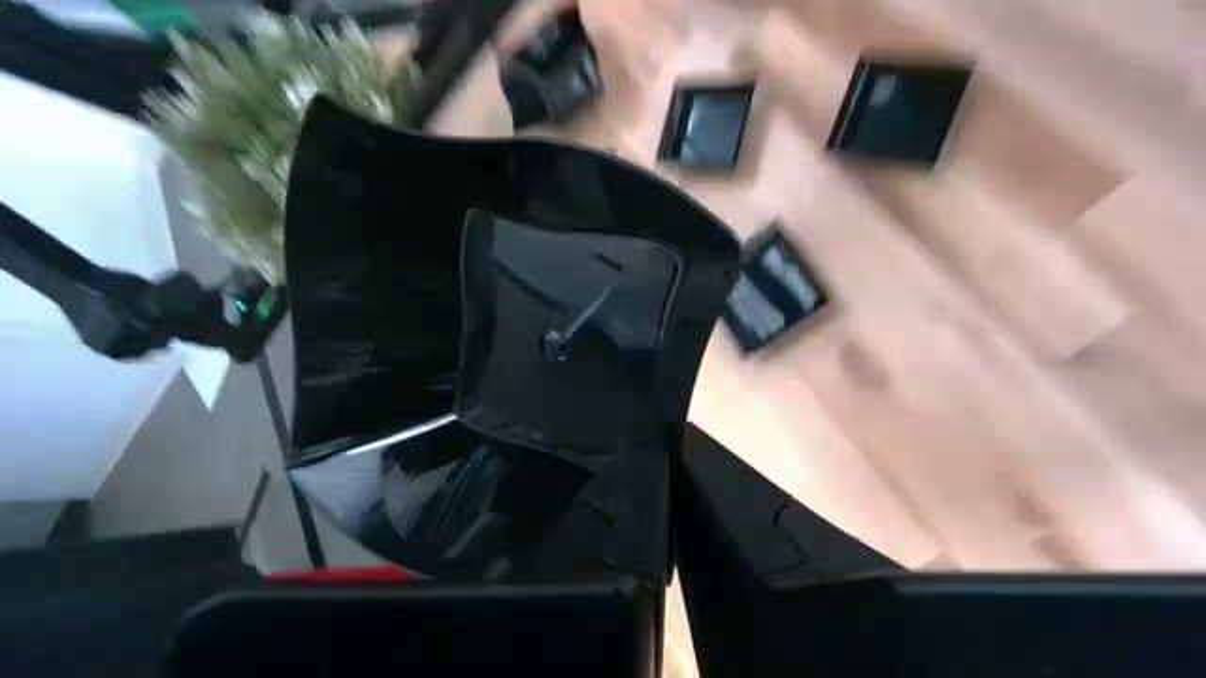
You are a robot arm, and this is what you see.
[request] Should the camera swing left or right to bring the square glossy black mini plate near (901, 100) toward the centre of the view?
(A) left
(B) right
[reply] (B)
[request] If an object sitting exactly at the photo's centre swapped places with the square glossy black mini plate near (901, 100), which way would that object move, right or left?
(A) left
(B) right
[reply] (B)
